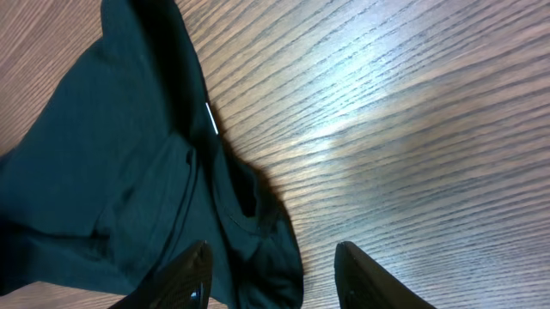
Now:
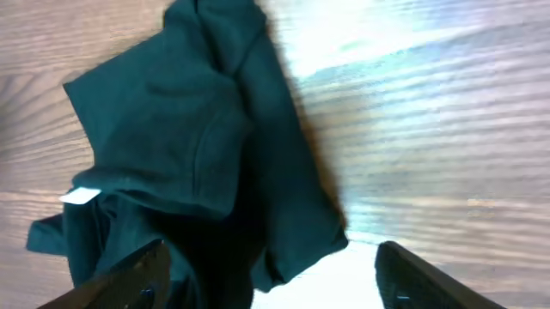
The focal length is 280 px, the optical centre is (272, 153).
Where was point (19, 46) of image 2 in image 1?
out of view
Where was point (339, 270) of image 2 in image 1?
hidden
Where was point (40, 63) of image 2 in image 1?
out of view
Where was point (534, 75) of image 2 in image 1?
[214, 51]
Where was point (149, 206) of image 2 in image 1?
moved
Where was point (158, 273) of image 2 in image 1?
on the gripper
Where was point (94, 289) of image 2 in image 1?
on the gripper
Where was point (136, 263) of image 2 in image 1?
on the gripper
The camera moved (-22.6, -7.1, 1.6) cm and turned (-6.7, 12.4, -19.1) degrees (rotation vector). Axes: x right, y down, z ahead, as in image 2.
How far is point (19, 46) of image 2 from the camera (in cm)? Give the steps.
In image 1: out of view, so can't triangulate
Depth ≈ 26.7 cm
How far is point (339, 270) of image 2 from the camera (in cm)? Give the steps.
In image 1: hidden, so can't triangulate
Depth ≈ 23.9 cm
